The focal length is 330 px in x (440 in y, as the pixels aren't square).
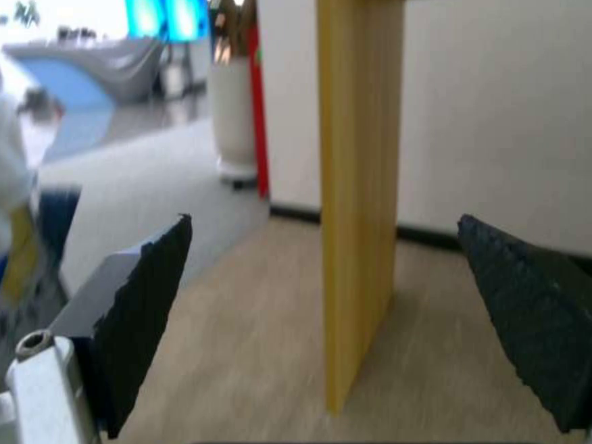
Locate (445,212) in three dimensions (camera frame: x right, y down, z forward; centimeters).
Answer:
(47.7, -2.2, 102.7)

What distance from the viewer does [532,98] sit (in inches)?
33.68

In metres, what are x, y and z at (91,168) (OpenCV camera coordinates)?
(-1.400, -0.274, 2.246)

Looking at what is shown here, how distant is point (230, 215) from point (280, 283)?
537 millimetres

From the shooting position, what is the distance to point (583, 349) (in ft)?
0.238

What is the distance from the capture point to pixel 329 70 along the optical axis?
44.3 centimetres

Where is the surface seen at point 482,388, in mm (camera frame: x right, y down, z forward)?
(360, 242, 614)

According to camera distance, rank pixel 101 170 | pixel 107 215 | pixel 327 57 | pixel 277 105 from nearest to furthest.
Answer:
pixel 327 57, pixel 277 105, pixel 107 215, pixel 101 170

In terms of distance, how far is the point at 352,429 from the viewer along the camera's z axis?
0.573 metres

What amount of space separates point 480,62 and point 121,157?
7.840 ft

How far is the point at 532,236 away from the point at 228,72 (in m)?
1.268

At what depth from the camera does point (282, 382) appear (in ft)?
2.195

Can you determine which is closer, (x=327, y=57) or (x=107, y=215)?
(x=327, y=57)

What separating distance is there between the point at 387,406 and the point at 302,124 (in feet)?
2.700

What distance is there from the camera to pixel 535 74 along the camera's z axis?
0.842 meters

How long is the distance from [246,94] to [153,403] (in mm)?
1127

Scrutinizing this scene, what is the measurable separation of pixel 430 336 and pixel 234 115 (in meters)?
1.170

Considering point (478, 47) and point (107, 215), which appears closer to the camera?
point (478, 47)

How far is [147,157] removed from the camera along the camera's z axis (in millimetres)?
2400

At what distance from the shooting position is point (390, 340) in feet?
2.429

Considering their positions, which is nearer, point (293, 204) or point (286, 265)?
point (286, 265)

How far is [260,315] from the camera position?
2.790 ft

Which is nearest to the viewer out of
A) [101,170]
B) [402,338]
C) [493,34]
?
[402,338]
